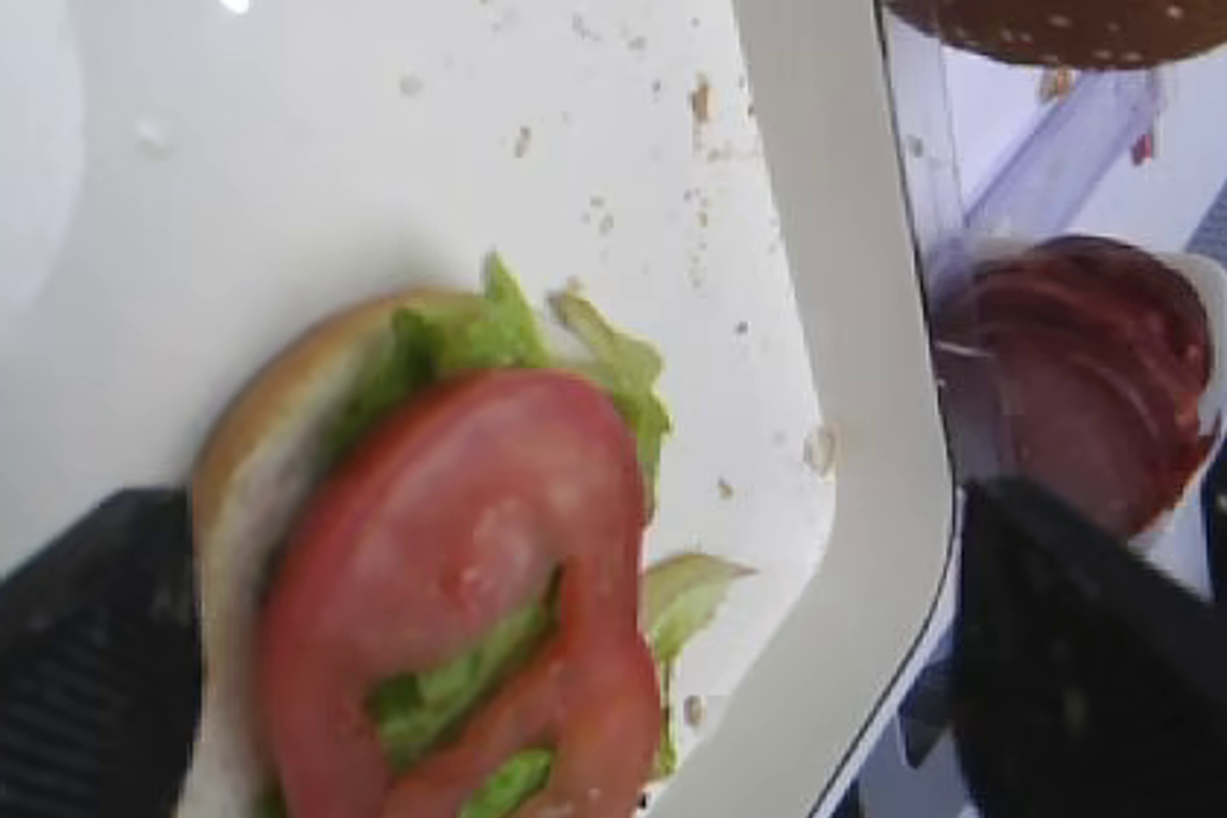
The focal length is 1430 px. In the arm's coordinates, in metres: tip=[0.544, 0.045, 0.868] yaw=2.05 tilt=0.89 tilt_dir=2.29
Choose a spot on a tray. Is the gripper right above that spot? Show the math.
Tray: at (363, 7)
Going straight down, the gripper lands at: (82, 418)
Error right in the picture ≈ 0.044 m
Error up in the picture ≈ 0.047 m
Picture right, in the arm's axes = (cos(yaw), sin(yaw)) = (cos(2.05), sin(2.05)) = (-0.461, 0.887)
Picture up, in the arm's axes = (-sin(yaw), cos(yaw)) = (-0.887, -0.461)
Move = error right × picture right + error up × picture up = 0.044 × (-0.461, 0.887) + 0.047 × (-0.887, -0.461) = (-0.062, 0.017) m
New position = tip + move = (0.544, 0.045) + (-0.062, 0.017) = (0.482, 0.062) m
Distance to move = √((-0.062)² + 0.017²) = 0.064 m
Lined up (within 0.02 m)? 0.064 ≥ 0.02, so no
